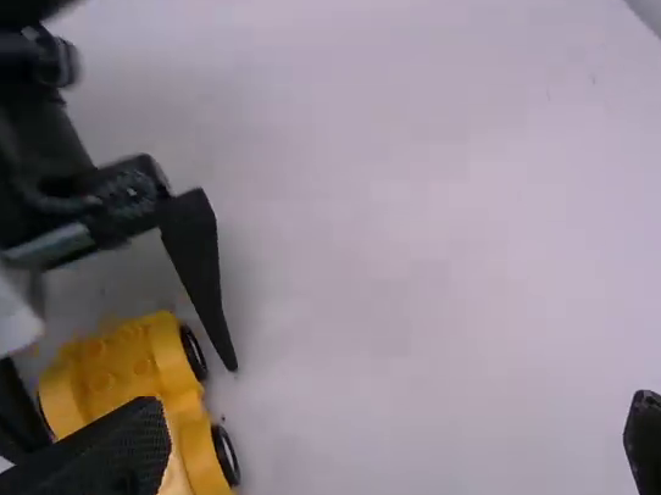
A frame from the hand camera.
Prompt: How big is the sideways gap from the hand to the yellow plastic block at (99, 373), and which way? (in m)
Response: left by 0.124

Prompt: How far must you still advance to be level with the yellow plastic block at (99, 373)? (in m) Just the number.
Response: 0.085

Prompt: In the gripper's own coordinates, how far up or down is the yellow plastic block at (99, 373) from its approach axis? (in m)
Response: down by 0.063

